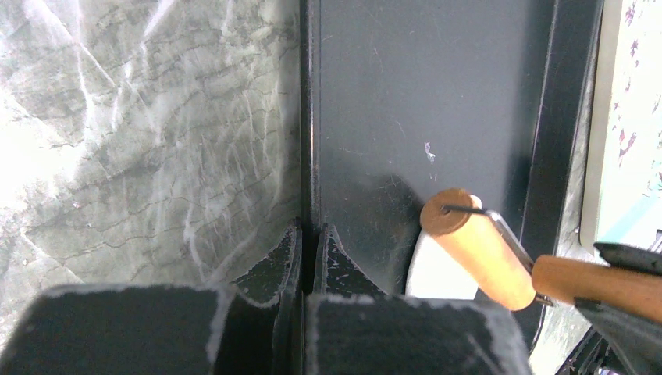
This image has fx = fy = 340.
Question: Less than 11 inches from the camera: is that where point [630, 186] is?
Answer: no

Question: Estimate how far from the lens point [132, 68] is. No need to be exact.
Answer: 4 inches

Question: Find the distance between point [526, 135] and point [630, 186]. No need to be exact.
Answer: 12 inches

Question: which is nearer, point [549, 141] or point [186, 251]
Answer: point [186, 251]

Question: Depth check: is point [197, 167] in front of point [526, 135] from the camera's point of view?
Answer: yes

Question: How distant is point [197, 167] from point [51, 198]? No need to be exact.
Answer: 2 inches

